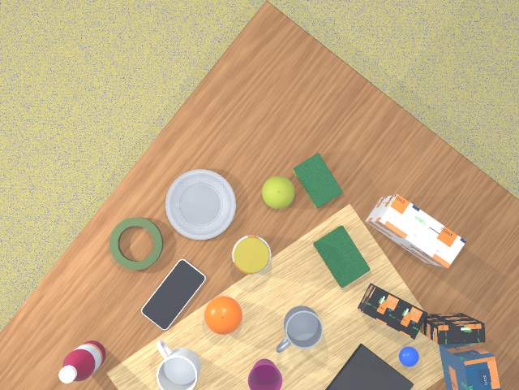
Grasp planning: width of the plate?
~0.5 feet
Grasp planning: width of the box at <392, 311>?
~0.2 feet
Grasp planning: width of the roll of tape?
~0.4 feet
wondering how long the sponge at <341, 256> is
~0.4 feet
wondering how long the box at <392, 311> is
~0.4 feet
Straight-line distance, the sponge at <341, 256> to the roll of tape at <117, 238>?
~1.6 feet
